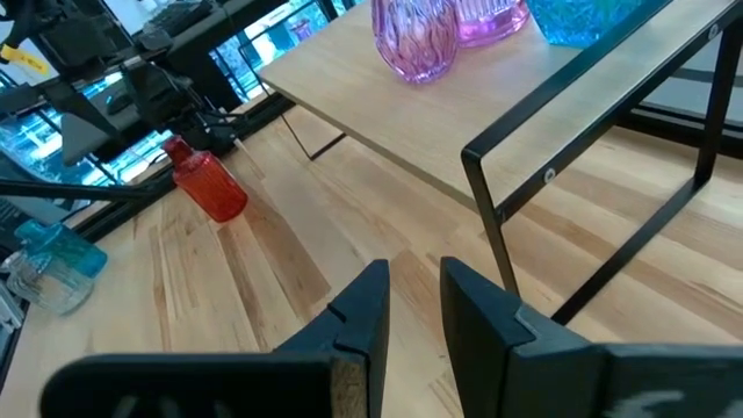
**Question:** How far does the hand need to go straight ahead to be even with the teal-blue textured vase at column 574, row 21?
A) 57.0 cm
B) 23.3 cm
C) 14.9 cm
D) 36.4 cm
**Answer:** C

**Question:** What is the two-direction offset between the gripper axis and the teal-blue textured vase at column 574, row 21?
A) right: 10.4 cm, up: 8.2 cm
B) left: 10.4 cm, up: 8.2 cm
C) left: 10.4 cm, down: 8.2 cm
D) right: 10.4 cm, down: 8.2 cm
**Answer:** A

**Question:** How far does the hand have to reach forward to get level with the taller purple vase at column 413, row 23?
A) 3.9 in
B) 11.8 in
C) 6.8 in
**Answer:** C

